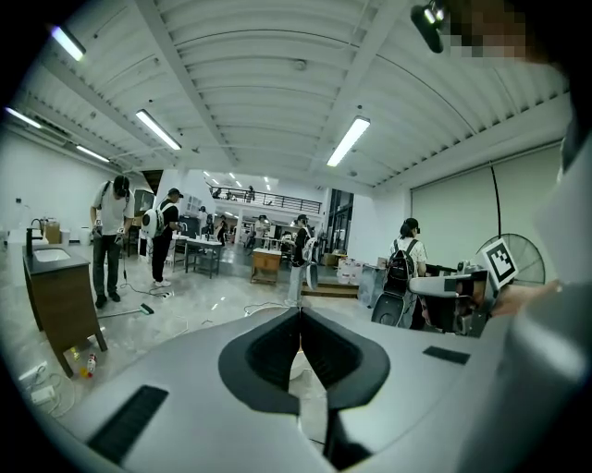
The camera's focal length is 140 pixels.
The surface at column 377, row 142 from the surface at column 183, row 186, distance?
4.90 m
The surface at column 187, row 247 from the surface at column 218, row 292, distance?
1.49 m
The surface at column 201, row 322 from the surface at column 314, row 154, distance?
3.38 m
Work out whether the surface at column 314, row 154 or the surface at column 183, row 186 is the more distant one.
the surface at column 183, row 186
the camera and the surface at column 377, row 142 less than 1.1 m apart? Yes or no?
no
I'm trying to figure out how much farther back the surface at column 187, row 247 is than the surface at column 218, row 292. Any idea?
0.53 m
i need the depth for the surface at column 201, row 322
1.30 m
